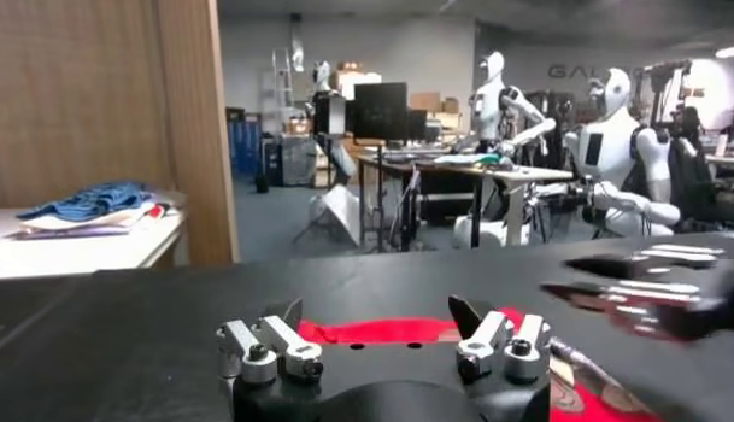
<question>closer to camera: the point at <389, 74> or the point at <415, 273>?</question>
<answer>The point at <415, 273> is nearer.</answer>
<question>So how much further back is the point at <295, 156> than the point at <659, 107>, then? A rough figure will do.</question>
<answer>It's 14 feet deeper.</answer>
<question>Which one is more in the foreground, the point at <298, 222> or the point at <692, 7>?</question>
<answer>That would be the point at <298, 222>.</answer>
